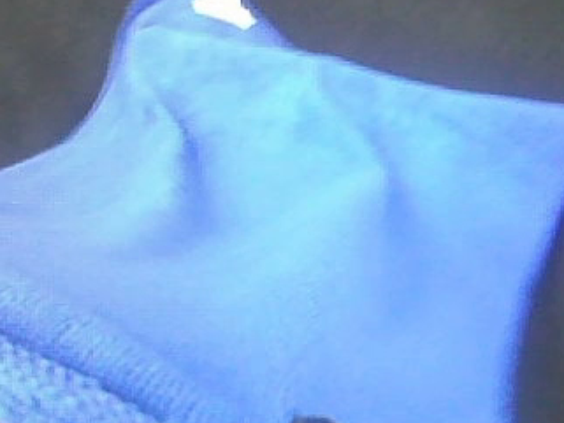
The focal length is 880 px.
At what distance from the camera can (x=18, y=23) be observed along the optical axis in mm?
619

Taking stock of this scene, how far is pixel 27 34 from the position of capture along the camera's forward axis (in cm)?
61.5

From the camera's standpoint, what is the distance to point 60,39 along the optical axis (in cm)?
61.0

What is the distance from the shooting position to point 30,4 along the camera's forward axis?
24.53 inches

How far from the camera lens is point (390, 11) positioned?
58.1 cm
